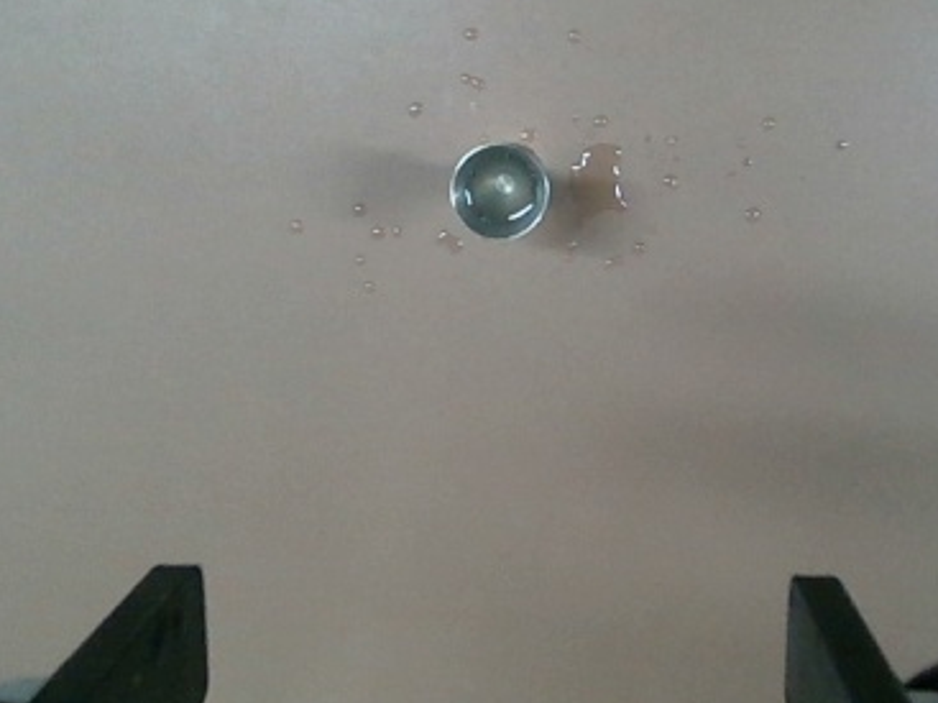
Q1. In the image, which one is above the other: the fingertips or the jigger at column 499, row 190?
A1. The jigger at column 499, row 190.

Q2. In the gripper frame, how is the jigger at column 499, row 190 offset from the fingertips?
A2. Left by 20 mm, up by 62 mm, forward by 340 mm.

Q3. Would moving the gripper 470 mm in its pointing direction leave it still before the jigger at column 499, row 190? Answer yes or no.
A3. No.

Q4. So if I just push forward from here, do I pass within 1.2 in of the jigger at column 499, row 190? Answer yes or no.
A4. No.

